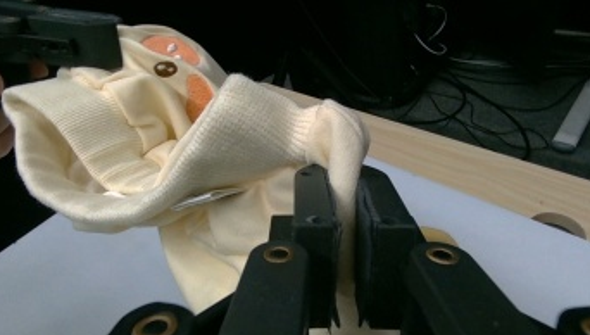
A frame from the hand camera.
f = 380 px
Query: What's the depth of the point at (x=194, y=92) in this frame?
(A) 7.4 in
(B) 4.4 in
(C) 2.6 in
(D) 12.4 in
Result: (A) 7.4 in
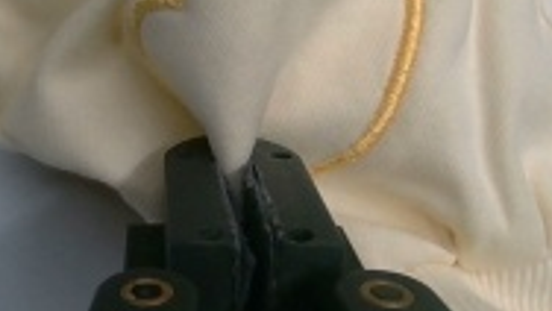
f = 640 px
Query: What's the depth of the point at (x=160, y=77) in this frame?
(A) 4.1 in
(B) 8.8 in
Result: (A) 4.1 in
